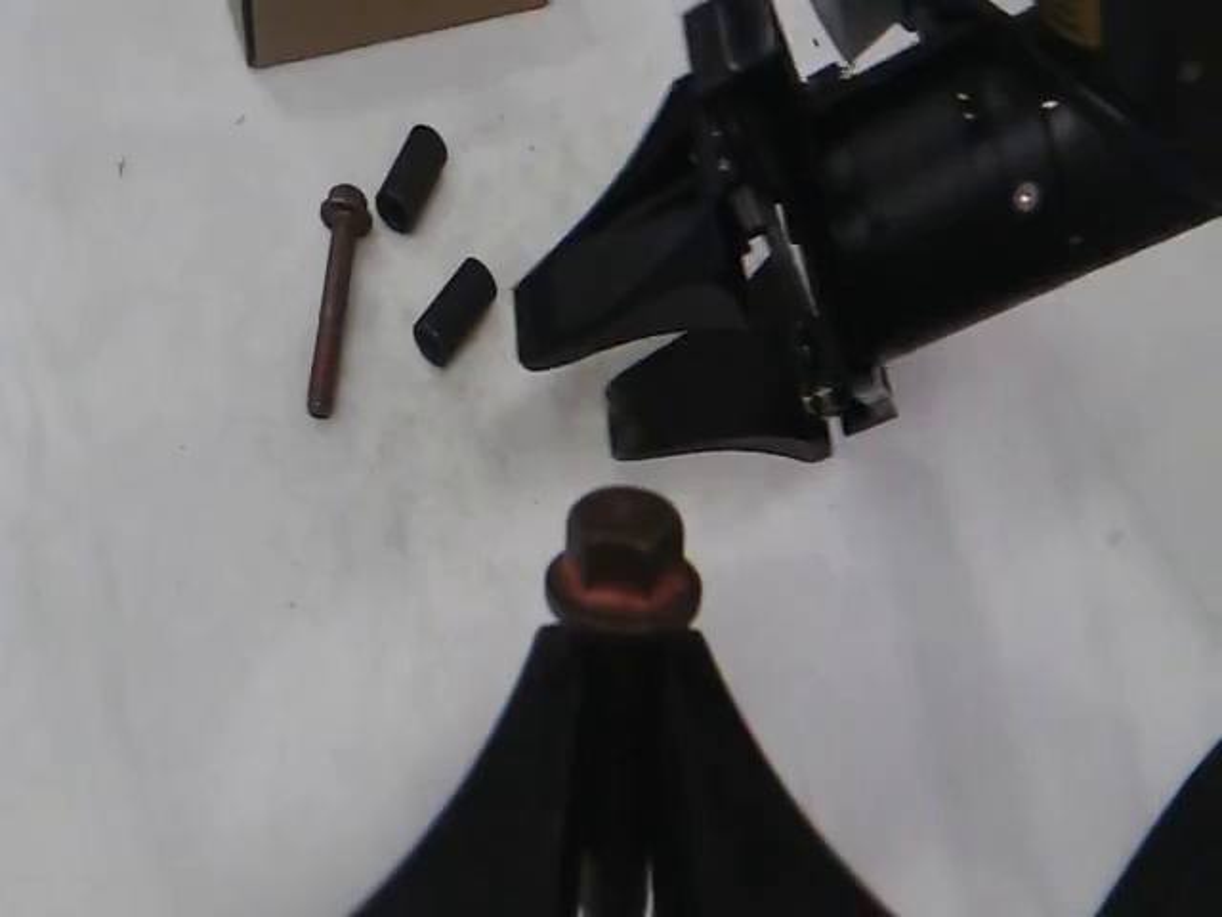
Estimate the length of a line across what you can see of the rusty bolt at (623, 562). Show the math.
Physical size ~ 1.6 cm
Edges: (623, 488), (623, 629)
Apparent size = 629 - 488 = 141 px
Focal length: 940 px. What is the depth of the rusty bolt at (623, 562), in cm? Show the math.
Distance from the camera = focal length * physical size / apparent size = 940 * 1.6 / 141 = 10.7 cm
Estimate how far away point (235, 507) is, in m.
0.285
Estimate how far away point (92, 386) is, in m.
0.290
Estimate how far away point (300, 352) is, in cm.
31.1
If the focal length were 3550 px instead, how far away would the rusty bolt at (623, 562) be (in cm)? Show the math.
Distance from the camera = focal length * physical size / apparent size = 3550 * 1.6 / 141 = 40.3 cm
